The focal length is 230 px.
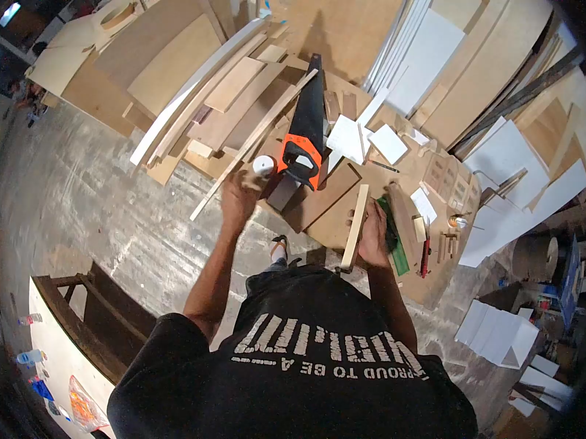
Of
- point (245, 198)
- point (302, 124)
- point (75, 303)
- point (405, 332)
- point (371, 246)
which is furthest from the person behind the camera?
point (75, 303)

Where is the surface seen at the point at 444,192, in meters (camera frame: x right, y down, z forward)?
(0.533, -0.091, 0.659)

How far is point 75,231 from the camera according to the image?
147.2 cm

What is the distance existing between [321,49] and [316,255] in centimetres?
125.8

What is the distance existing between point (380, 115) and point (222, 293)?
0.728 metres

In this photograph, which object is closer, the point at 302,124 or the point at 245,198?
the point at 245,198

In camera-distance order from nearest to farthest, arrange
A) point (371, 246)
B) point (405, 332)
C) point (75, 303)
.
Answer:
point (405, 332) < point (371, 246) < point (75, 303)

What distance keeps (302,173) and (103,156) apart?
2022mm

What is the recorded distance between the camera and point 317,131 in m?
0.622

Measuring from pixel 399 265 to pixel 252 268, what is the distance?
3.313ft

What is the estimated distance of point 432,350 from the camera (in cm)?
138.4

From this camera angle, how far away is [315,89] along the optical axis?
64.2 centimetres

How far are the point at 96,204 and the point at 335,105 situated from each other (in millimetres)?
2119

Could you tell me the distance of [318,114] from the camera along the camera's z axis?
0.628 m

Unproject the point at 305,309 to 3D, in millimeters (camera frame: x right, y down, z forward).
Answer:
(20, 137, 324)

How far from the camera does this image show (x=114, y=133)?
1.493 meters

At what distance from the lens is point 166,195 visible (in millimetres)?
1490

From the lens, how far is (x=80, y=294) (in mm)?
1303

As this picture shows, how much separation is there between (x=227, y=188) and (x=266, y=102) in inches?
13.54

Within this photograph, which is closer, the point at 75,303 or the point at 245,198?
the point at 245,198

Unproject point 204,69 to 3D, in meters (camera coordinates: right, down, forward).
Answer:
(-0.286, -0.500, 0.587)

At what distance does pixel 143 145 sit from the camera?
0.570 m
